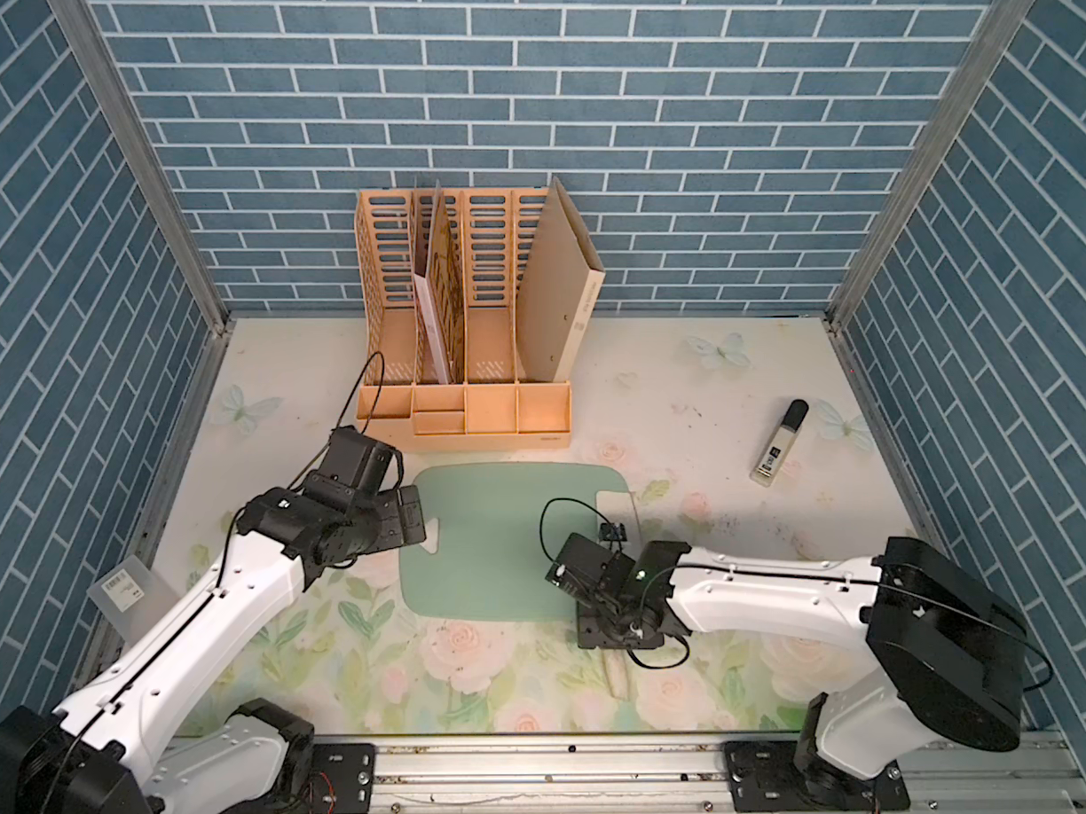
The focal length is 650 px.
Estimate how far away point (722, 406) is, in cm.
111.2
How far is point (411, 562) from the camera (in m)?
0.925
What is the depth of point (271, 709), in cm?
69.1
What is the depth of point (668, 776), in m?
0.770
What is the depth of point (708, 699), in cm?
81.7
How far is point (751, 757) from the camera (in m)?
0.761
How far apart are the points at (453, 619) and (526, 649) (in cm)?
10.4
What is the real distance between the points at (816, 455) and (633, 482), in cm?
31.1
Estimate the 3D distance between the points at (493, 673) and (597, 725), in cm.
14.0
